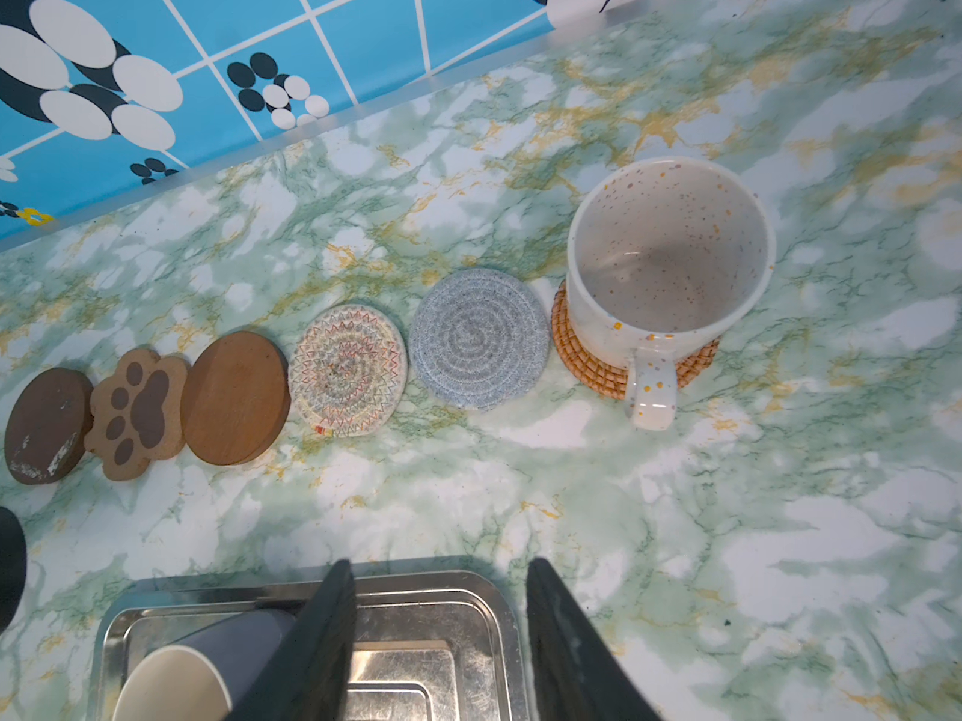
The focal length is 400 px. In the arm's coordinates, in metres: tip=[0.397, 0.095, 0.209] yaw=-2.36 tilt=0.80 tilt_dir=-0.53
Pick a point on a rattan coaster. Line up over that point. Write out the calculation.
Rattan coaster: pixel (600, 377)
Spot straight below the gripper: (503, 521)
Error right in the image ≈ 0.071 m
Error up in the image ≈ 0.089 m
Image right, in the arm's axes = (cos(yaw), sin(yaw)) = (cos(-2.36), sin(-2.36)) = (-0.710, -0.704)
Image up, in the arm's axes = (-sin(yaw), cos(yaw)) = (0.704, -0.710)
Move = error right × image right + error up × image up = 0.071 × (-0.710, -0.704) + 0.089 × (0.704, -0.710) = (0.012, -0.113) m
Goal = tip + move = (0.397, 0.095) + (0.012, -0.113) = (0.409, -0.018) m
Length of the move = √(0.012² + (-0.113)²) = 0.114 m
Lined up before moving (within 0.02 m)? 0.114 ≥ 0.02, so no
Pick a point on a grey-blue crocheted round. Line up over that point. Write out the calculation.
Grey-blue crocheted round: pixel (480, 328)
Spot straight below the gripper: (503, 521)
Error right in the image ≈ -0.010 m
Error up in the image ≈ 0.129 m
Image right, in the arm's axes = (cos(yaw), sin(yaw)) = (cos(-2.36), sin(-2.36)) = (-0.710, -0.704)
Image up, in the arm's axes = (-sin(yaw), cos(yaw)) = (0.704, -0.710)
Move = error right × image right + error up × image up = -0.010 × (-0.710, -0.704) + 0.129 × (0.704, -0.710) = (0.098, -0.085) m
Goal = tip + move = (0.397, 0.095) + (0.098, -0.085) = (0.495, 0.010) m
Length of the move = √(0.098² + (-0.085)²) = 0.130 m
Lined up before moving (within 0.02 m)? 0.130 ≥ 0.02, so no
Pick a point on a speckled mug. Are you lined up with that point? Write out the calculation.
Speckled mug: pixel (673, 236)
Spot straight below the gripper: (503, 521)
Error right in the image ≈ 0.117 m
Error up in the image ≈ 0.162 m
Image right, in the arm's axes = (cos(yaw), sin(yaw)) = (cos(-2.36), sin(-2.36)) = (-0.710, -0.704)
Image up, in the arm's axes = (-sin(yaw), cos(yaw)) = (0.704, -0.710)
Move = error right × image right + error up × image up = 0.117 × (-0.710, -0.704) + 0.162 × (0.704, -0.710) = (0.031, -0.197) m
Goal = tip + move = (0.397, 0.095) + (0.031, -0.197) = (0.428, -0.102) m
Length of the move = √(0.031² + (-0.197)²) = 0.199 m
Lined up (within 0.02 m)? 0.199 ≥ 0.02, so no
